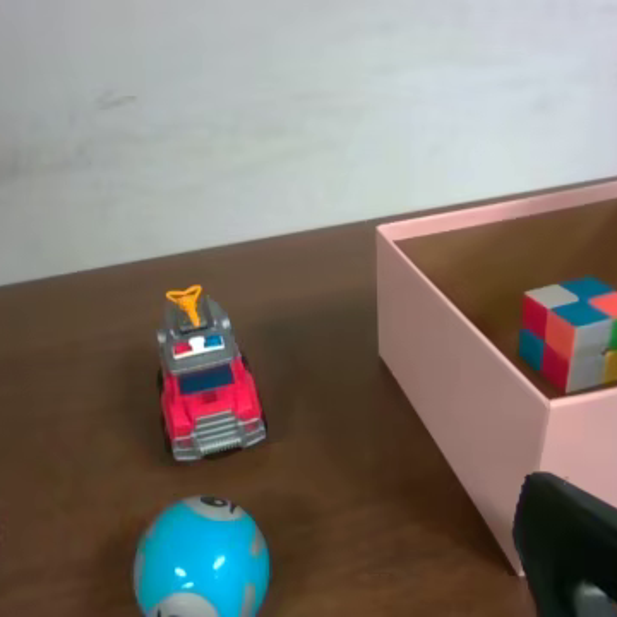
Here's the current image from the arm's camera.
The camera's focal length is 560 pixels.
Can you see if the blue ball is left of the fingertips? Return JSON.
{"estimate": true}

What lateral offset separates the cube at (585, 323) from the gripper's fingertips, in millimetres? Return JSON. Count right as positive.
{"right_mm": 196}

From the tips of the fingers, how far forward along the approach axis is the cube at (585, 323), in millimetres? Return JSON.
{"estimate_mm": 222}

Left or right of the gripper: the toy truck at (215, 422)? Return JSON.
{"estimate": "left"}

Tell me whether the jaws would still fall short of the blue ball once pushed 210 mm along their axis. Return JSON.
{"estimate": false}

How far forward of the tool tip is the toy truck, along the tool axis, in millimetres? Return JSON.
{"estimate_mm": 194}

